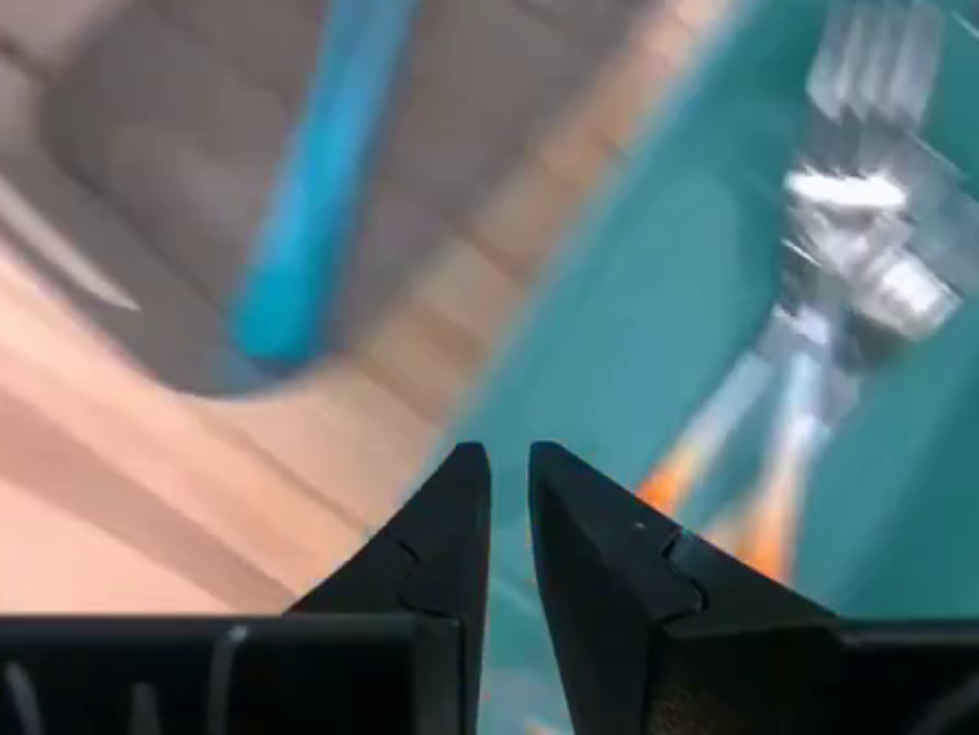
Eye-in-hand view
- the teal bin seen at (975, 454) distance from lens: 202 millimetres
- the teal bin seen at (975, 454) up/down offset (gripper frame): Down 45 millimetres
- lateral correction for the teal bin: Right 141 millimetres
